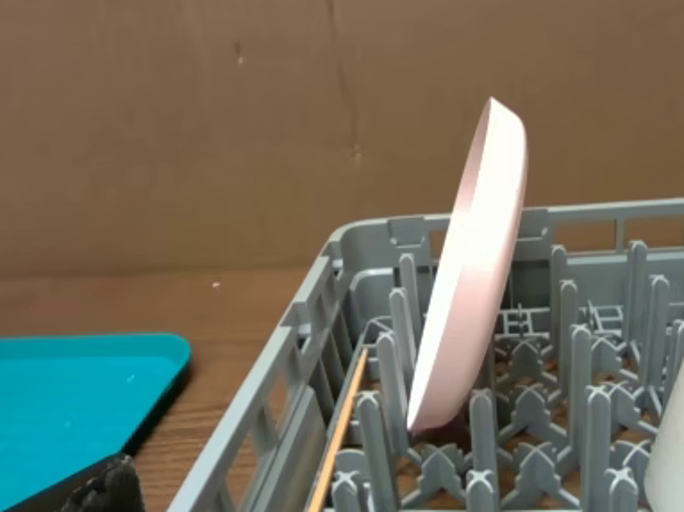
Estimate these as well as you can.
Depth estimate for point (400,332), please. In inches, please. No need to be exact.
14 inches
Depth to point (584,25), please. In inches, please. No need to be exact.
20 inches
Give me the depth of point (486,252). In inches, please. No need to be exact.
9 inches
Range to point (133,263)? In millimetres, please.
733 millimetres
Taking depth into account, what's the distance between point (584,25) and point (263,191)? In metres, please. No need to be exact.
0.36 metres
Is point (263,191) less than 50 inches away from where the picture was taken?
yes
